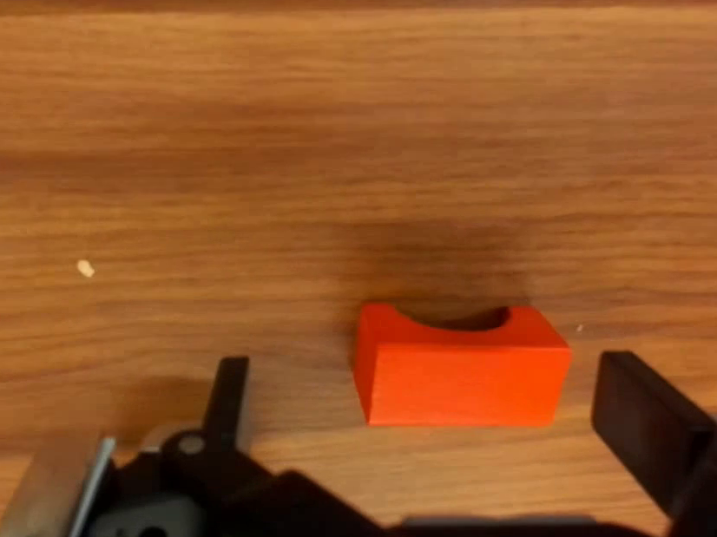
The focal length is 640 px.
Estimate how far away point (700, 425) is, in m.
0.121
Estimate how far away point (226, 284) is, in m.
0.200
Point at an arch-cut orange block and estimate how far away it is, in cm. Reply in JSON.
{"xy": [469, 385], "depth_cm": 18.5}
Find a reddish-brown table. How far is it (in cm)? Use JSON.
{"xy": [24, 124], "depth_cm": 17.5}
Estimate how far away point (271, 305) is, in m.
0.204
